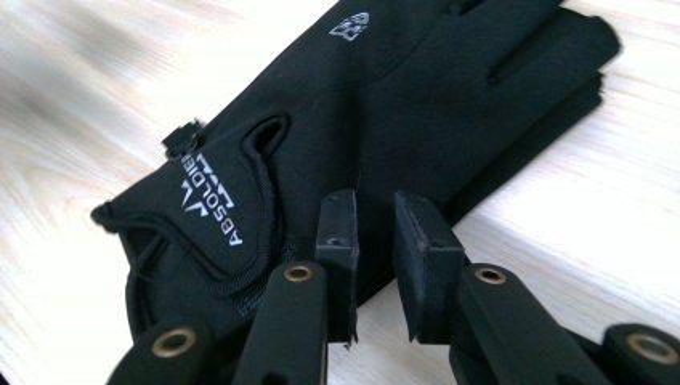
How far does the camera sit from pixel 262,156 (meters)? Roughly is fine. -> 0.10
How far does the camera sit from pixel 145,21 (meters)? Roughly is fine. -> 0.20
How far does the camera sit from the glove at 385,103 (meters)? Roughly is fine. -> 0.11
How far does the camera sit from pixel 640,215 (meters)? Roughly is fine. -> 0.11
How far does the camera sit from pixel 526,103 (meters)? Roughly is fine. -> 0.11
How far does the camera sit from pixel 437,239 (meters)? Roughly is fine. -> 0.07
